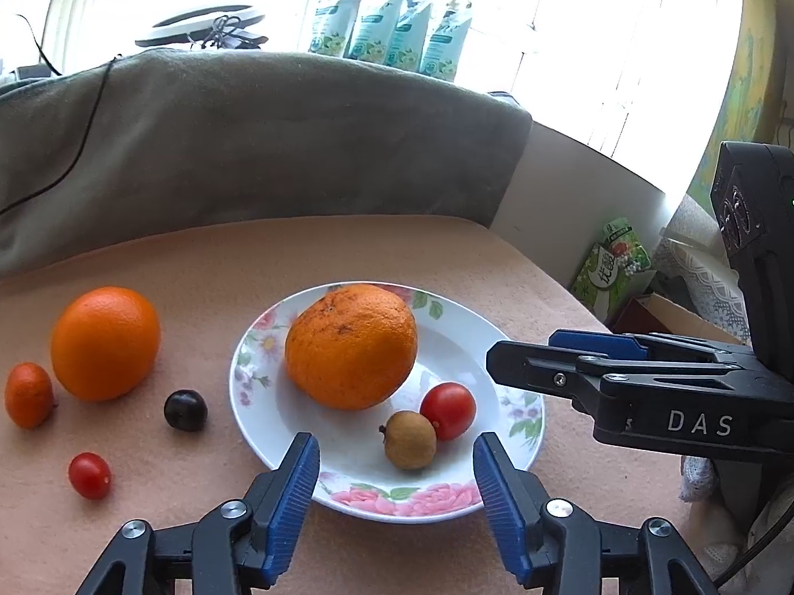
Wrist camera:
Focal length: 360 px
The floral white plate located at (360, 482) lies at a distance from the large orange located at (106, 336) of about 15.4 cm.
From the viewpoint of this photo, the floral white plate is 15.3 cm away.
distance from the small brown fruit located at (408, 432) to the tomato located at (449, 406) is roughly 2.8 cm
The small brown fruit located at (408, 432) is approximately 2.6 cm in width.
